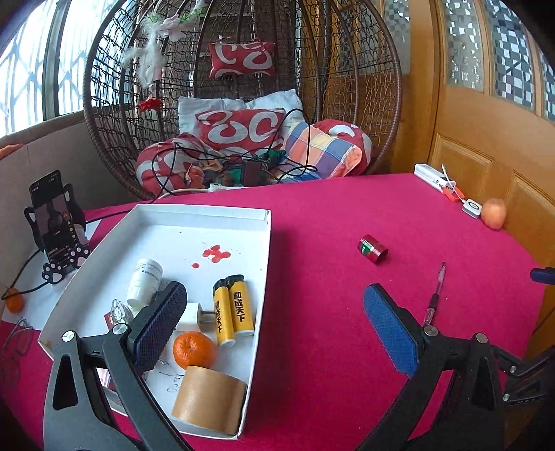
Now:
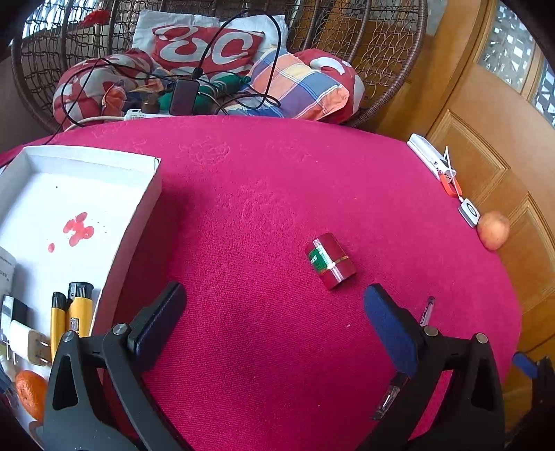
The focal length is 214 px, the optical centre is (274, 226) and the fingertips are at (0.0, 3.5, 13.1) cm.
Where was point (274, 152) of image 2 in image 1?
[324, 202]
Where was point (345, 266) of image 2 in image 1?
[380, 247]
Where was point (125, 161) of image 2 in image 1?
[243, 213]
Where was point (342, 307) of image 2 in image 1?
[384, 272]
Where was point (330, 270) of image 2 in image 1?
[372, 251]
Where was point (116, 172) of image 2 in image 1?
[235, 220]
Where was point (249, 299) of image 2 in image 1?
[334, 274]
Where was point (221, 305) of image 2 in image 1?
[320, 278]
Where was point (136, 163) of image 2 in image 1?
[253, 214]
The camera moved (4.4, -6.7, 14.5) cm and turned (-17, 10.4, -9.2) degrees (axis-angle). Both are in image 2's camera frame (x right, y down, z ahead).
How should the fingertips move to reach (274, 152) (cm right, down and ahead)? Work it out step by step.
In image 1: (324, 202)
Lens distortion: too large to triangulate
Depth by eye ≈ 27.1 cm
Right of the camera ≈ -0.1 cm
Down from the camera ≈ -9.9 cm
Offset = (right, down, depth) - fingertips = (-0.1, -9.9, 27.1) - (0.0, 3.5, 13.1) = (-0.1, -13.4, 14.0) cm
Between the fingers? no
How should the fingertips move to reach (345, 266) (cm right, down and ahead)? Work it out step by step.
In image 1: (380, 247)
Lens distortion: small
Corrected for the turn = (380, 247) rotated by (17, -10.4, 9.2) degrees = (336, 197)
Shift in y = 197 - 266 = -69 px
Pixels from centre = 197 - 226 = -29 px
Depth = (focal length · move down - pixels from centre · move ahead) / shift = (214 · (-6.7) - (-29) · 14.5) / (-69) = (-1433.8 - (-420.5)) / (-69) = -1013.3 / (-69) = 14.7 cm
Right of the camera ≈ 5.1 cm
Down from the camera ≈ 2.9 cm
Offset = (right, down, depth) - fingertips = (5.1, 2.9, 14.7) - (0.0, 3.5, 13.1) = (5.1, -0.6, 1.6) cm
Between the fingers? no
